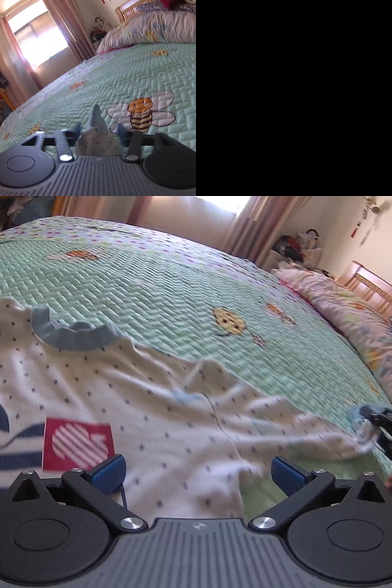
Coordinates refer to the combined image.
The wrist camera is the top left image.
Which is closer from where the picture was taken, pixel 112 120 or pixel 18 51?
pixel 112 120

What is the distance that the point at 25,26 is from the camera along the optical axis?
2106 millimetres

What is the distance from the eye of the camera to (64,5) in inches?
66.64

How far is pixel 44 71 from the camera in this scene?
207.3 cm

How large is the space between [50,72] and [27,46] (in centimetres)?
121.0

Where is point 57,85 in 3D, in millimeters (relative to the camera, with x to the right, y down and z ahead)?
(-402, -129, 1080)

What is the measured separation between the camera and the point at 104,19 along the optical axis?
188.5 centimetres

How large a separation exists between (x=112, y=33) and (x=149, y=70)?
3.292 feet

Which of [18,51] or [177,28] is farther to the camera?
[18,51]

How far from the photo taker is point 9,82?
1.75 metres

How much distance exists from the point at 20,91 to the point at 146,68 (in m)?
2.27

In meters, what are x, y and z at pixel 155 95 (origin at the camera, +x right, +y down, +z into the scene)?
(0.119, -0.006, 0.212)

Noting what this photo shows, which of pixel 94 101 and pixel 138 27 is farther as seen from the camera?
pixel 138 27

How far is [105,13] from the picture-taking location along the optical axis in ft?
5.53

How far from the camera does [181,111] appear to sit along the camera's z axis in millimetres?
141

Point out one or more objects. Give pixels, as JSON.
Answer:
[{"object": "blown-out curtained window", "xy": [39, 39]}]

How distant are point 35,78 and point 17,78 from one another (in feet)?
1.30

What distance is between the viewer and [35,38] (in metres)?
2.29
